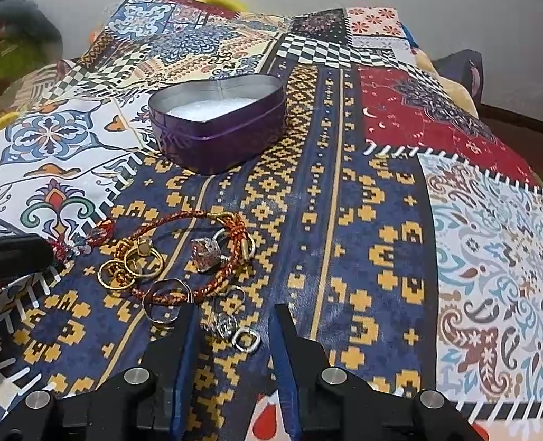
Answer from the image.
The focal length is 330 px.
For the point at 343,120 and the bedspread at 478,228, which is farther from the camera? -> The point at 343,120 is the farther one.
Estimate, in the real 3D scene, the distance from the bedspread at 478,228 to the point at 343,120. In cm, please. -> Around 13.3 cm.
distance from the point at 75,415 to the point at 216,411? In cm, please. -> Looks like 5.4 cm.
